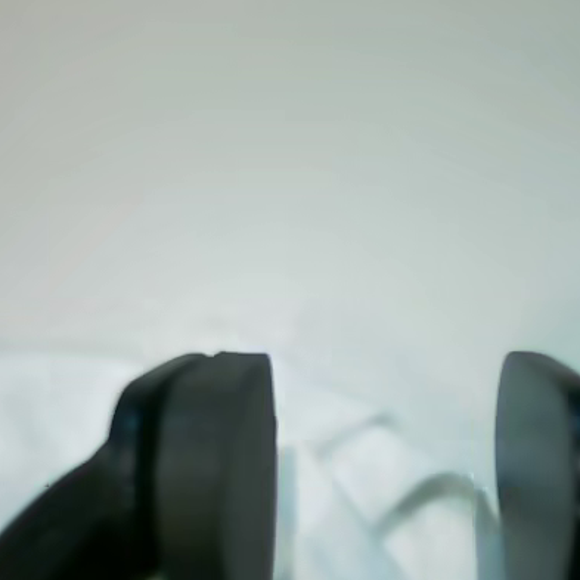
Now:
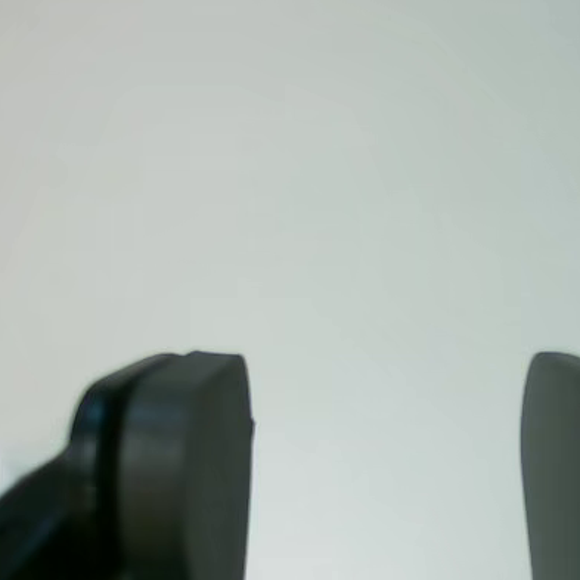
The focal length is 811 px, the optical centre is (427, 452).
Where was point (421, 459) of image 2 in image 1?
[373, 14]
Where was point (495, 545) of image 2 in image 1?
[457, 123]
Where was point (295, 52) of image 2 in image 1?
out of view
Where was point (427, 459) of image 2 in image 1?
[380, 14]
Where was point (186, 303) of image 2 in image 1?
out of view
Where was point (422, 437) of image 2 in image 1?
out of view
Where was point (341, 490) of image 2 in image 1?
[273, 45]
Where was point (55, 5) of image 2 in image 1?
out of view
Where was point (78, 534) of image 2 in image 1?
on the gripper
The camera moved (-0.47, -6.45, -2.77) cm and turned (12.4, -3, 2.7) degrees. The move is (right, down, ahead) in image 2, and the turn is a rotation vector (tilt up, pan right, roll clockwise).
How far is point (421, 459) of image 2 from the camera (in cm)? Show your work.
Match in image 1: (373, 14)
Lens distortion: small
Without the rotation = (373, 14) rotated by (-12.4, 3, -2.7) degrees = (404, 222)
Parallax in y = 222 - 459 = -237 px
Pixels from centre = 222 - 452 = -230 px
Depth = (focal length × move down - pixels from centre × move ahead) / parallax = (811 × (-6.45) - (-230) × (-2.77)) / (-237) = (-5230.95 - 637.1) / (-237) = -5868.05 / (-237) = 24.8 cm
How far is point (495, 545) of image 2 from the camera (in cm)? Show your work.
Match in image 1: (457, 123)
Lens distortion: small
Without the rotation = (457, 123) rotated by (-12.4, 3, -2.7) degrees = (486, 311)
Parallax in y = 311 - 545 = -234 px
Pixels from centre = 311 - 452 = -141 px
Depth = (focal length × move down - pixels from centre × move ahead) / parallax = (811 × (-6.45) - (-141) × (-2.77)) / (-234) = (-5230.95 - 390.57) / (-234) = -5621.52 / (-234) = 24.0 cm
